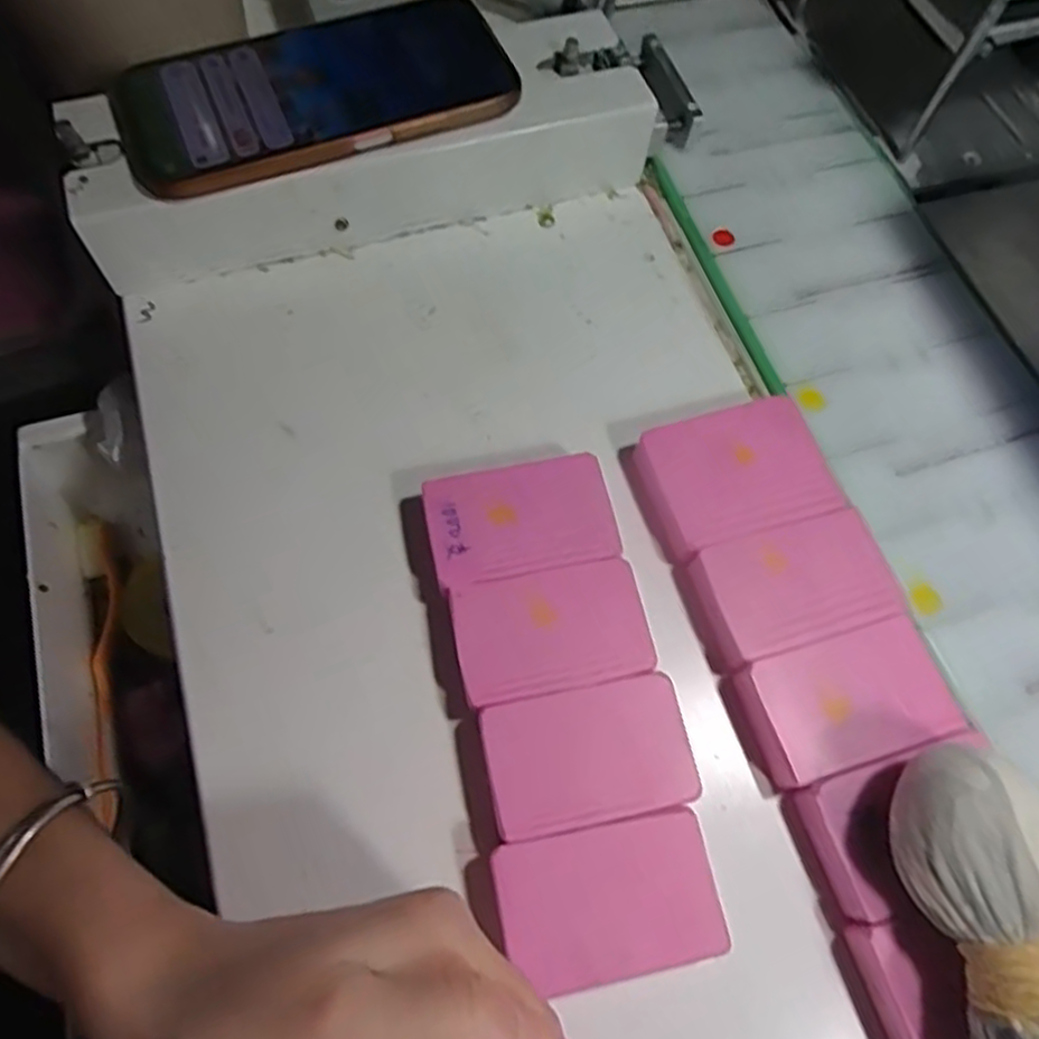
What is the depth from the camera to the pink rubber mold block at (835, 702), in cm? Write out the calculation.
Edge pixels: (750, 735), (939, 669)
True size parallel to the image plane ≈ 7.1 cm
Apparent size = sqrt((939 - 750)^2 + (735 - 669)^2) = 200 px
Focal length ≈ 750 px
Depth = focal length * true size / apparent size = 750 * 7.1 / 200 = 26.6 cm
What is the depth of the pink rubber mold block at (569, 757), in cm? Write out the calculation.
Edge pixels: (467, 788), (688, 740)
True size parallel to the image plane ≈ 7.8 cm
Apparent size = sqrt((688 - 467)^2 + (788 - 740)^2) = 226 px
Depth = focal length * true size / apparent size = 750 * 7.8 / 226 = 25.9 cm
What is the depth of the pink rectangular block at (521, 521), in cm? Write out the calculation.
Edge pixels: (428, 538), (611, 501)
True size parallel to the image plane ≈ 7.3 cm
Apparent size = sqrt((611 - 428)^2 + (538 - 501)^2) = 187 px
Depth = focal length * true size / apparent size = 750 * 7.3 / 187 = 29.3 cm
